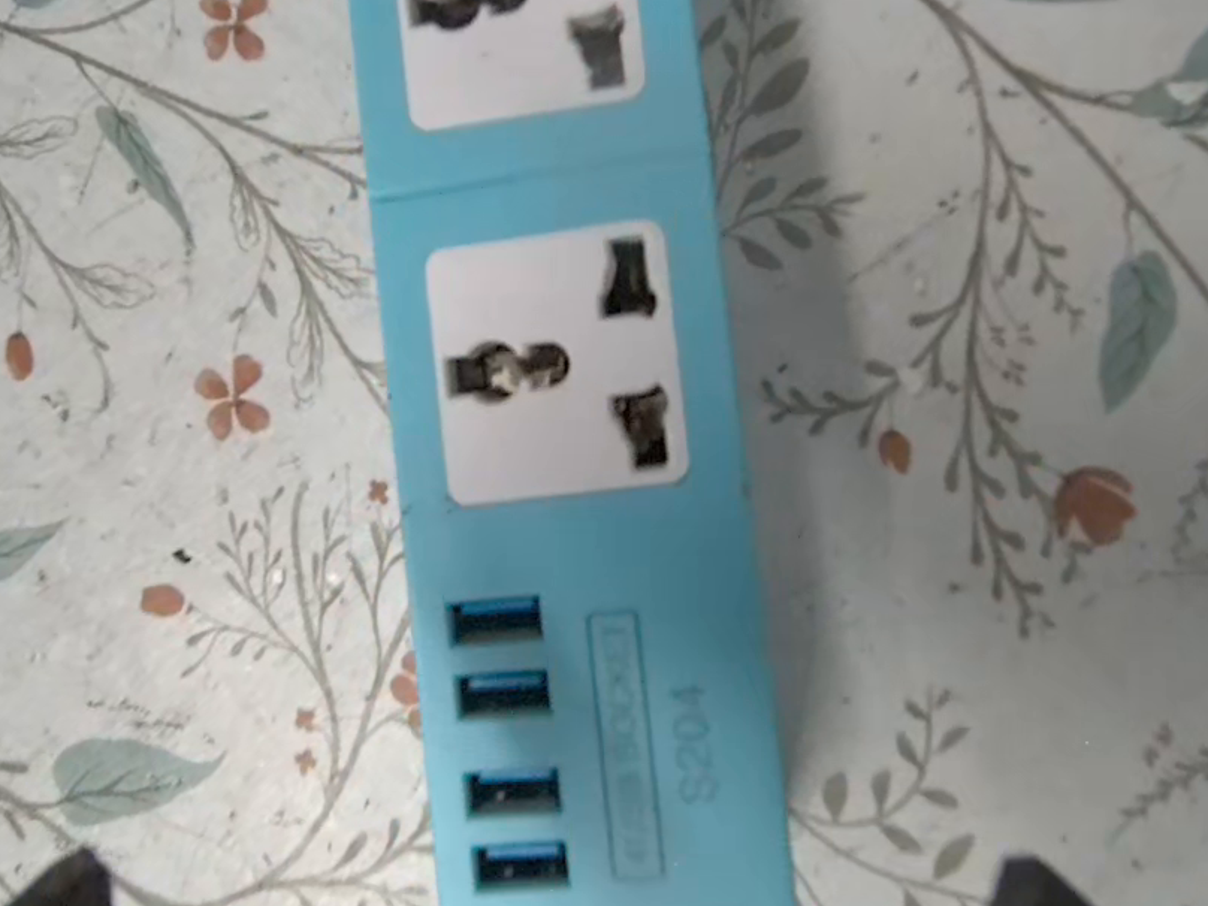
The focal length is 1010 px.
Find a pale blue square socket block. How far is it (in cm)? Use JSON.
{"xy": [637, 559], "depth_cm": 13.7}
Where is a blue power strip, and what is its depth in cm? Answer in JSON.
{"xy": [528, 60], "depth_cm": 14.1}
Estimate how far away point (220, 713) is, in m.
0.177
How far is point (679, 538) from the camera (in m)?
0.136
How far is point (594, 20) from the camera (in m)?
0.141
